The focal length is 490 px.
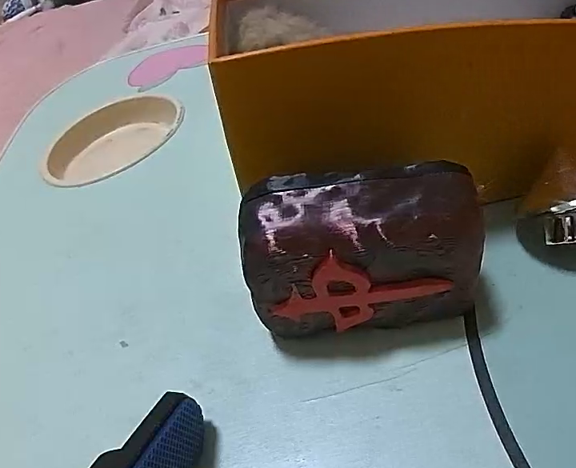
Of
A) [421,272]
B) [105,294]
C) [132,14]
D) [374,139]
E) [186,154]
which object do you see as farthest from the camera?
[132,14]

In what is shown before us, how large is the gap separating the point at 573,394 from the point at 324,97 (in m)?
0.098

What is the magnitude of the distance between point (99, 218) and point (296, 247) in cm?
11.1

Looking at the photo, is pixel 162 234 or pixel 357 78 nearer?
pixel 357 78

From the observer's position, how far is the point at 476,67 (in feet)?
0.387

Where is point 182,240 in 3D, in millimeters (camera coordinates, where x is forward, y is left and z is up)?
(170, 37, -2)

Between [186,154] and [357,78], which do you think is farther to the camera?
[186,154]

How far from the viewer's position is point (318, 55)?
0.114 m

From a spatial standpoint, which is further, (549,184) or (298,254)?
(549,184)

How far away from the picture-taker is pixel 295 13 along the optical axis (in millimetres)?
212

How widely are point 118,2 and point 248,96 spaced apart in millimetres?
1049

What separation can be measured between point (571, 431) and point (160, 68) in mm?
285

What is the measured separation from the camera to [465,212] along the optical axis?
0.106m

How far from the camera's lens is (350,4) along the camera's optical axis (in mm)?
216

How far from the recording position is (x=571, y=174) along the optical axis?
0.130 meters

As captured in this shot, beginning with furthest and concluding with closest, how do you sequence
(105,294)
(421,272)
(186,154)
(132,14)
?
(132,14) → (186,154) → (105,294) → (421,272)

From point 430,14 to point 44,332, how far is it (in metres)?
0.219

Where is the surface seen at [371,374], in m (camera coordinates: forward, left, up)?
(0.120, -0.020, -0.035)

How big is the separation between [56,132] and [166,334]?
17.2cm

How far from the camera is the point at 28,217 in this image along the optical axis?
0.656ft

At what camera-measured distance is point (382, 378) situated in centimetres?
11.8

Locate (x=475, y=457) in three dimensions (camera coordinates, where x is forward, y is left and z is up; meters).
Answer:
(0.098, -0.041, -0.051)

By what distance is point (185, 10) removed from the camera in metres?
0.716
